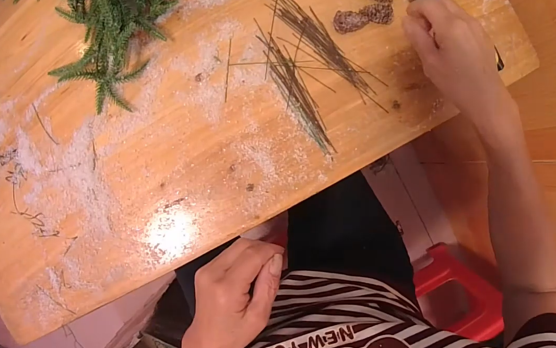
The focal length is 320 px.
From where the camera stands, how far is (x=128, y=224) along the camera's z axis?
1.028ft

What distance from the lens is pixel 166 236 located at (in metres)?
0.314

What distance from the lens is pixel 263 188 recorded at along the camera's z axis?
0.312m

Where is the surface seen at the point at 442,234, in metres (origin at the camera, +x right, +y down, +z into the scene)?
(0.597, 0.225, 1.054)

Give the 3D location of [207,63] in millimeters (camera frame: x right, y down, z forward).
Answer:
(-74, -110, 307)

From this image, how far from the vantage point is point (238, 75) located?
308mm

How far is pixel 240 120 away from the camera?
31.1cm

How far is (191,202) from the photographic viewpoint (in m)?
0.312

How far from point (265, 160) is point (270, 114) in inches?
1.78

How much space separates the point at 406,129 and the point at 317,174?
105 millimetres

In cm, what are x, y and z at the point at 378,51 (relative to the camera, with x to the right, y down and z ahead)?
(10.4, -13.1, 31.1)

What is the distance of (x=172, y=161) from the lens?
30.9 cm

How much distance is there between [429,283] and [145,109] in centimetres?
90.3

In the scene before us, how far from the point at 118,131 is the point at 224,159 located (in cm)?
12.1

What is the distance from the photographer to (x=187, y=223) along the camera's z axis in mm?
313

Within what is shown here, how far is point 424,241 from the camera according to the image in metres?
1.042

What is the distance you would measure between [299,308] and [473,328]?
0.505 metres
